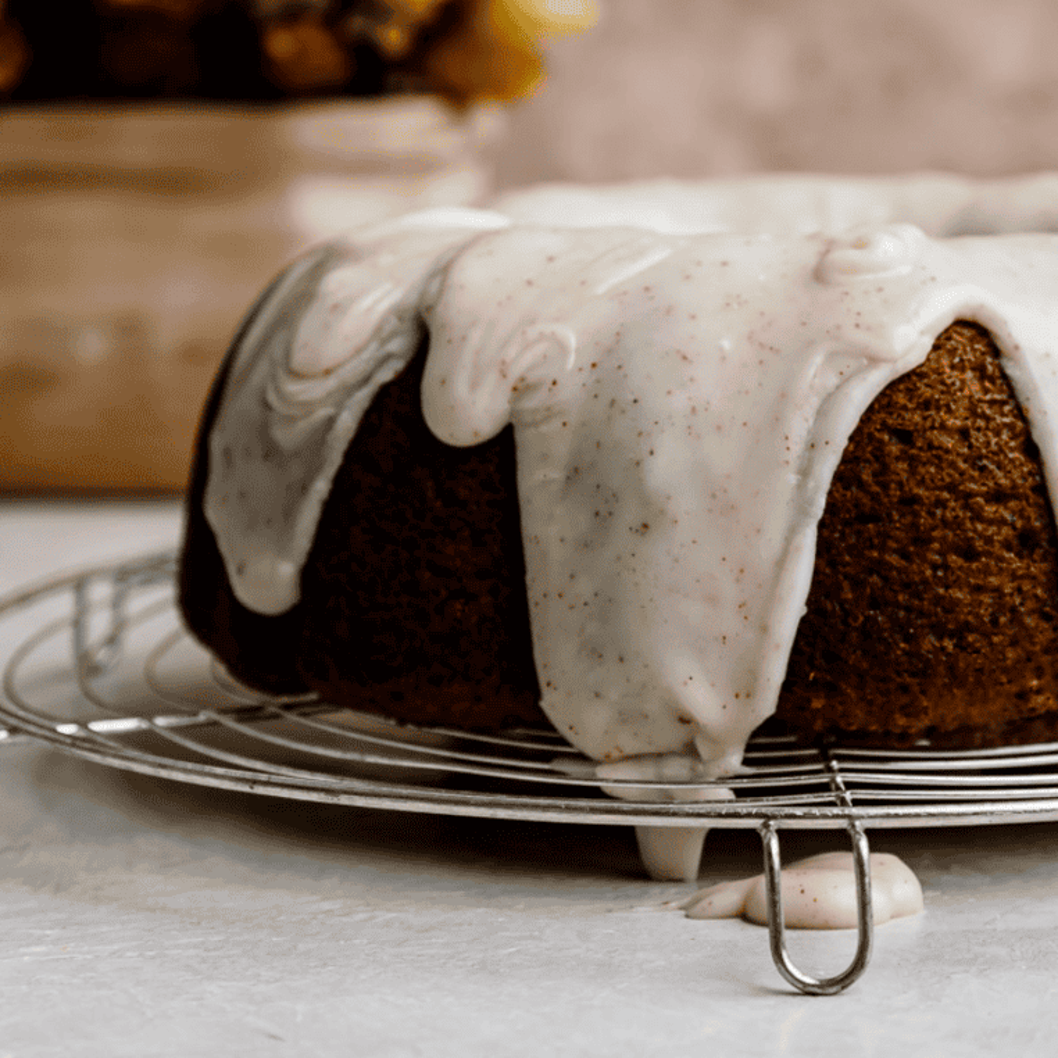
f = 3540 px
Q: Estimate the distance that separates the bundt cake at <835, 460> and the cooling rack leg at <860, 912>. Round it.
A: About 3 inches.
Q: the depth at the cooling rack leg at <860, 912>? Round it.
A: About 24 inches.
